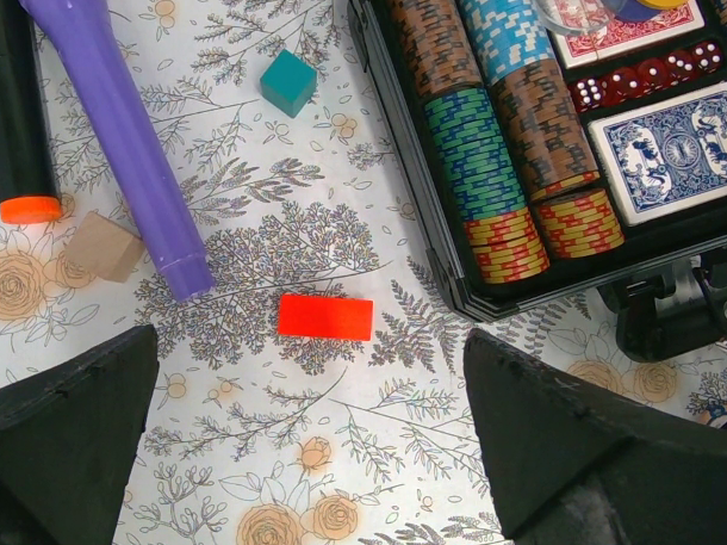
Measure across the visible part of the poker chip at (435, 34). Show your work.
Real size ~ 3.6 cm
Edge pixels: (402, 47), (463, 25)
Size in pixels = sqrt((463 - 402)**2 + (47 - 25)**2) = 65 px
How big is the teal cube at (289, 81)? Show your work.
Real size ~ 3.0 cm
Edge pixels: (273, 104), (304, 63)
Size in pixels = sqrt((304 - 273)**2 + (104 - 63)**2) = 51 px
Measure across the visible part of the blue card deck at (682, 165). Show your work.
Real size ~ 6.4 cm
Edge pixels: (662, 103), (695, 205)
Size in pixels = sqrt((695 - 662)**2 + (205 - 103)**2) = 107 px
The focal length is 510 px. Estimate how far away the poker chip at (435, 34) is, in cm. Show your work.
Distance from the camera = focal length * real size / size in pixels = 510 * 3.6 / 65 = 28.2 cm
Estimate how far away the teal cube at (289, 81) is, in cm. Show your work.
Distance from the camera = focal length * real size / size in pixels = 510 * 3.0 / 51 = 30.0 cm
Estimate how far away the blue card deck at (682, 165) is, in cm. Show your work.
Distance from the camera = focal length * real size / size in pixels = 510 * 6.4 / 107 = 30.5 cm
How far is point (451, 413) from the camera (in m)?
0.313
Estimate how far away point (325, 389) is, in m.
0.314
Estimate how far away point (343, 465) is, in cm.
31.0
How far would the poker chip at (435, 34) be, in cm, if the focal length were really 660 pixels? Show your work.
Distance from the camera = focal length * real size / size in pixels = 660 * 3.6 / 65 = 36.6 cm
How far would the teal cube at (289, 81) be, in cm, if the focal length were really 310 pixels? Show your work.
Distance from the camera = focal length * real size / size in pixels = 310 * 3.0 / 51 = 18.2 cm
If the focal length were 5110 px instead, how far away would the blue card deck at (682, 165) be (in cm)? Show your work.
Distance from the camera = focal length * real size / size in pixels = 5110 * 6.4 / 107 = 305.6 cm
